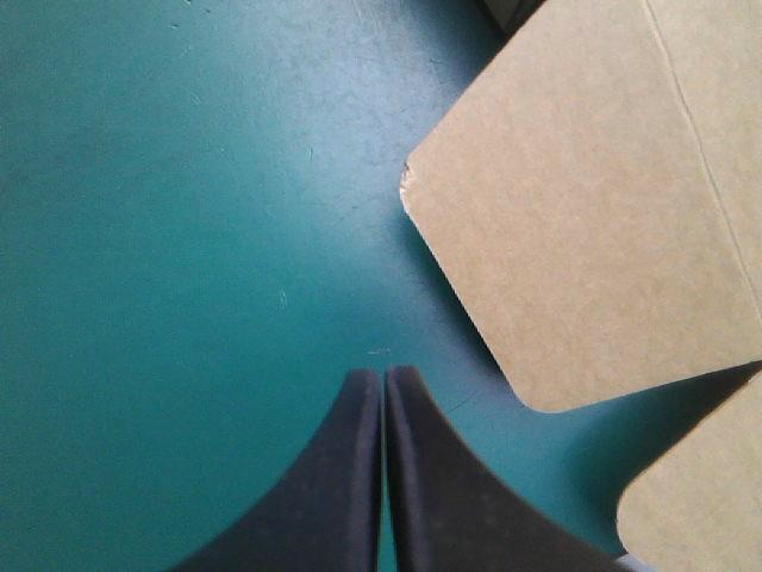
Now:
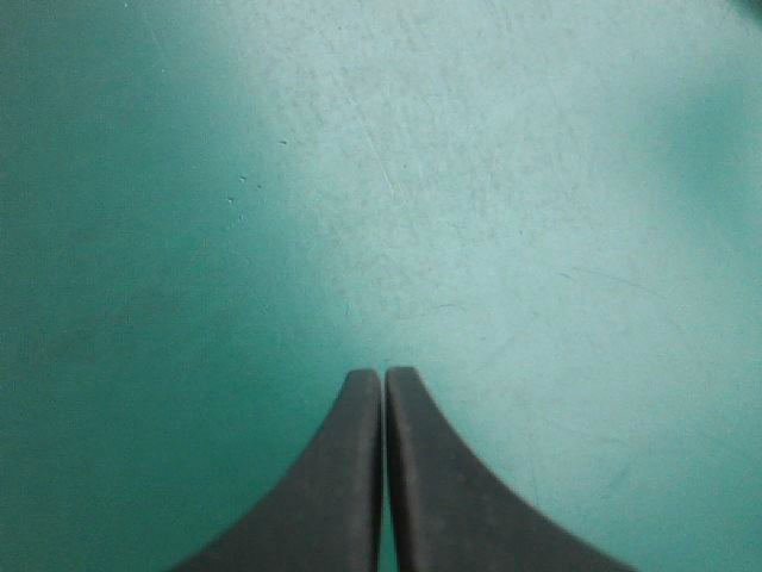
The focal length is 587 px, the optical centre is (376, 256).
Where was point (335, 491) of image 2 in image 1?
on the gripper
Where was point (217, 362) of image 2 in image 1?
[170, 209]
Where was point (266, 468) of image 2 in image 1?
[228, 317]
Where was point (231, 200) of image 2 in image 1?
[176, 27]
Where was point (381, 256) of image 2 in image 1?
[348, 95]
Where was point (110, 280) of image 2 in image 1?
[44, 117]
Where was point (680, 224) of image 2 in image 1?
hidden
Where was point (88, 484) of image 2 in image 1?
[41, 332]
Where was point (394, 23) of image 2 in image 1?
out of view
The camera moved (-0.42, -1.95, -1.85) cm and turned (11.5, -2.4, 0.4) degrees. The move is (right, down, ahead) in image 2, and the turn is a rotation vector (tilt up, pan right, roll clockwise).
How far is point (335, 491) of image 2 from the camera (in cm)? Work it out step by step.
In image 1: it moves with the camera, so can't triangulate
Estimated depth ≈ 7.5 cm
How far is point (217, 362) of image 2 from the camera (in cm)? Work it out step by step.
In image 1: (170, 209)
Lens distortion: small
With the camera's turn undone = (170, 209) rotated by (-11.5, 2.4, -0.4) degrees = (197, 328)
Shift in y = 328 − 362 = -34 px
Pixels from centre = 328 − 256 = 72 px
Depth = (focal length × move down − pixels from centre × move ahead) / shift = (587 × (-1.95) − 72 × (-1.85)) / (-34) = (-1144.65 − (-133.2)) / (-34) = -1011.45 / (-34) = 29.7 cm
